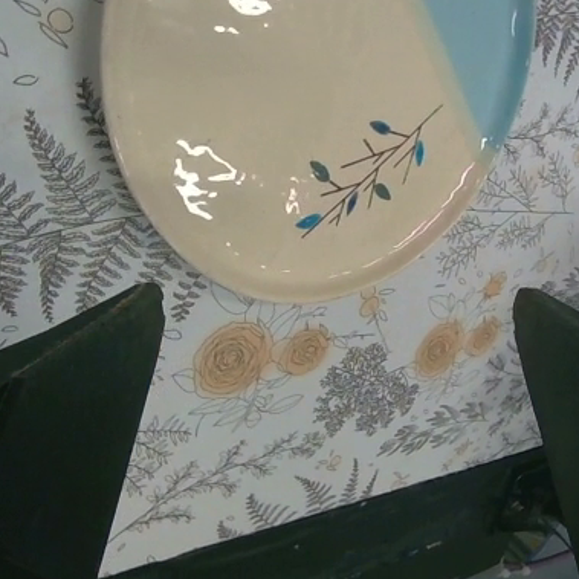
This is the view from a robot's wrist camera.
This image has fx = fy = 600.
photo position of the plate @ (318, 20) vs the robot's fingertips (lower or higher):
higher
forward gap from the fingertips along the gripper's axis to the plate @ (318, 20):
13.2 cm
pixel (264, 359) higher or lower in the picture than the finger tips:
lower
